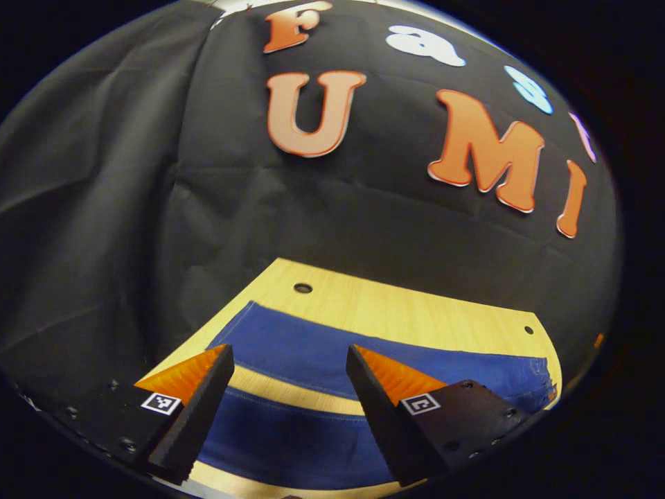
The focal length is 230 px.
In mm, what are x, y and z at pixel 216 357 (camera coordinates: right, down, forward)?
(-69, 77, 108)

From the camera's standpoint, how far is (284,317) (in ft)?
1.601

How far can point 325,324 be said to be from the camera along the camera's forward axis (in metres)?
0.500

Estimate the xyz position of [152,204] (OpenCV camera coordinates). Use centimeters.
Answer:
(-55.0, -16.6, 50.7)

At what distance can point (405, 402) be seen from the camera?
0.226 ft

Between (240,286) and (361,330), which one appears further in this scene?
(240,286)

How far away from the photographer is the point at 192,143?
0.519 meters

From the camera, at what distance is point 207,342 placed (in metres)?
0.347

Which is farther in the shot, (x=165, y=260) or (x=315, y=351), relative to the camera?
(x=165, y=260)

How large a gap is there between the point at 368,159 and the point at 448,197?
24.8 cm

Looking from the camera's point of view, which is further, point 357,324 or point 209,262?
point 209,262

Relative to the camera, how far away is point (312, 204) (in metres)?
0.660

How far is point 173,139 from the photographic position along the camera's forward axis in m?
0.474

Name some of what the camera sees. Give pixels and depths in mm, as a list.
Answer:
- blue jeans (305, 346): 410 mm
- light wooden table (402, 305): 651 mm

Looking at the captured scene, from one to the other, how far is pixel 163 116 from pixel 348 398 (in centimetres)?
90.2

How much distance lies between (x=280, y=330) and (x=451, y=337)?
473mm

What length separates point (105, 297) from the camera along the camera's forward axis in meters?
0.372

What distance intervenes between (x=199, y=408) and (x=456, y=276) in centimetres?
77.6
